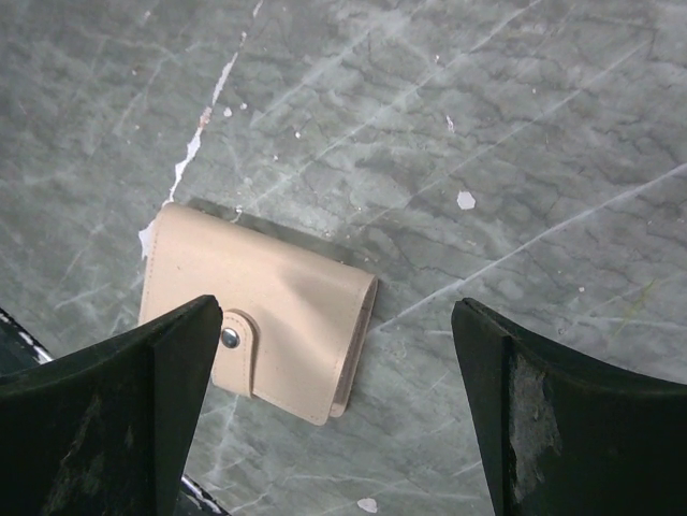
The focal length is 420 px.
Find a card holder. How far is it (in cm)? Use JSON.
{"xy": [268, 313], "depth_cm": 18.1}
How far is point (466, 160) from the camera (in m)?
0.163
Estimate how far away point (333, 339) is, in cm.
17.4
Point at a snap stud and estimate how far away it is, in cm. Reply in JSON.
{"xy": [230, 338], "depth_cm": 18.7}
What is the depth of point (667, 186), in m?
0.144
